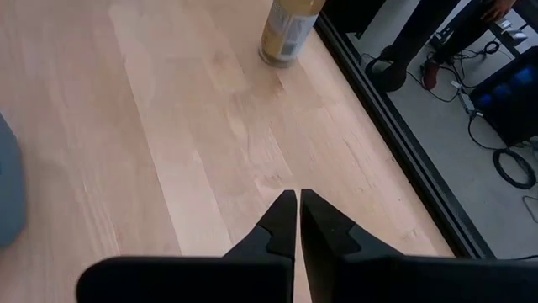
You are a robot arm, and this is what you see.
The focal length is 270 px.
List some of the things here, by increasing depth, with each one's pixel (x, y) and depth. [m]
blue-gray plastic object: [13, 201]; 0.197 m
power strip: [468, 106]; 1.934 m
black cable: [491, 47]; 2.295 m

